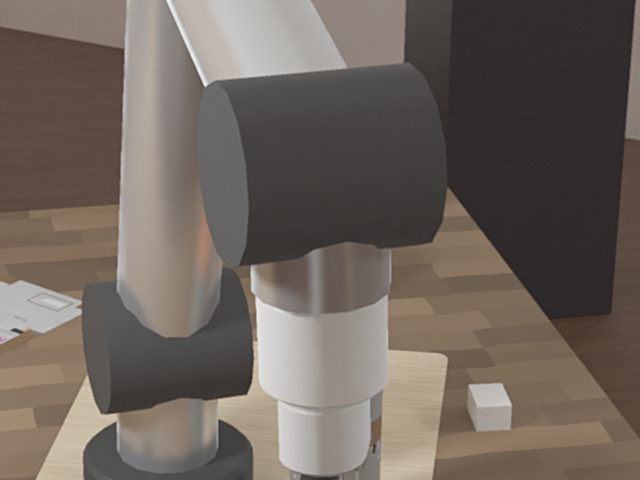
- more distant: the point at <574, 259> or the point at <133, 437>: the point at <574, 259>
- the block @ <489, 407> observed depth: 5.4 feet
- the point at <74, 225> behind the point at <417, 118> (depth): 3.3 feet
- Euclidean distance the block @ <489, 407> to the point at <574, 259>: 6.0 feet
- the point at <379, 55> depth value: 14.8 feet
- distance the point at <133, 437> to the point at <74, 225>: 1.9 feet
